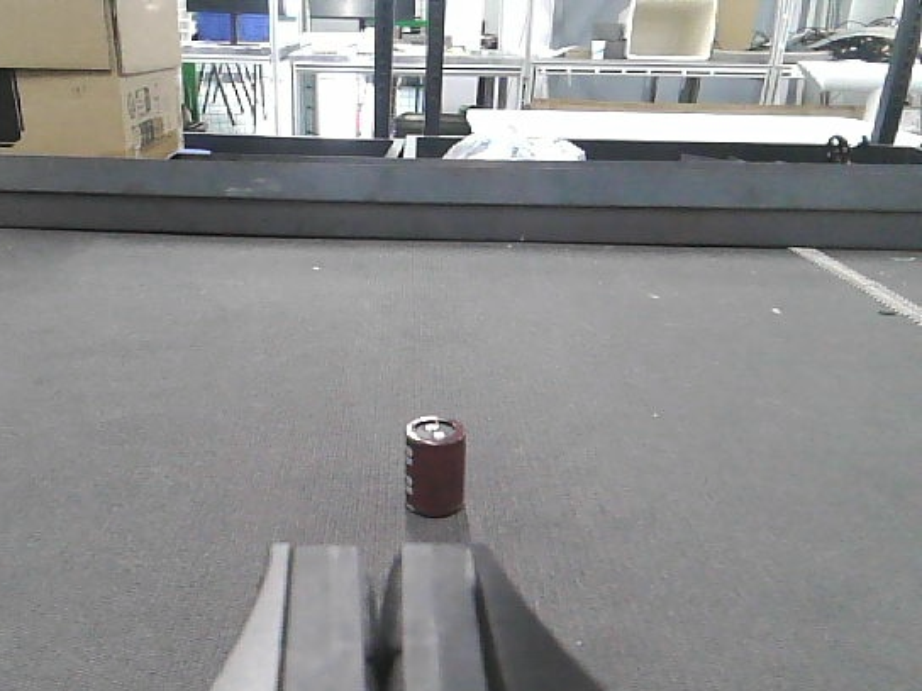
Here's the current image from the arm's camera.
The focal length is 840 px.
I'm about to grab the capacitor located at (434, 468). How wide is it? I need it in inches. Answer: Around 1.1 in across.
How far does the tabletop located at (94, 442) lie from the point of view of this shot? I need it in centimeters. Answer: It's about 48.3 cm away.
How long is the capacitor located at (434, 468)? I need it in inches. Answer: Roughly 1.9 in at its longest.
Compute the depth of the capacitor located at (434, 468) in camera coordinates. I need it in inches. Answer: About 15.5 in.
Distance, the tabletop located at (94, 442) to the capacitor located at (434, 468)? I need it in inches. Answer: My estimate is 8.2 in.
